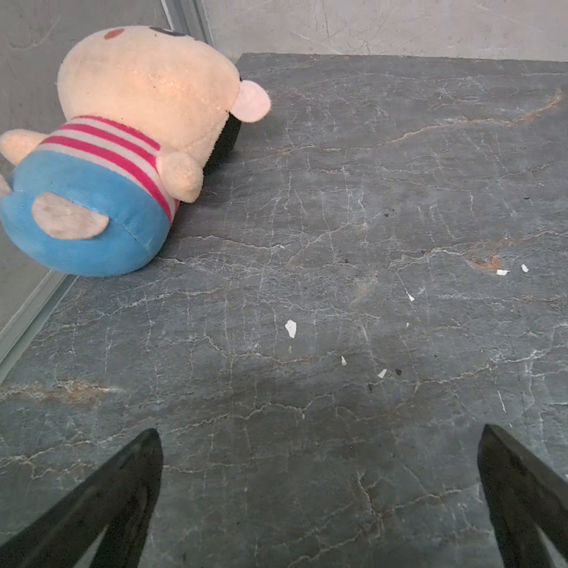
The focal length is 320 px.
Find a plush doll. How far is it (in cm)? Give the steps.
Location: (155, 99)
Endpoints: (18, 246), (216, 51)
Size in pixels = sqrt((216 - 18)^2 + (246 - 51)^2) = 278 px
Real size: about 16.0 cm
Depth = focal length * real size / size in pixels = 320 * 16.0 / 278 = 18.4 cm
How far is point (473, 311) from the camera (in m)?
0.179
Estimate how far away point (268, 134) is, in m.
0.289
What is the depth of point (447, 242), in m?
0.207
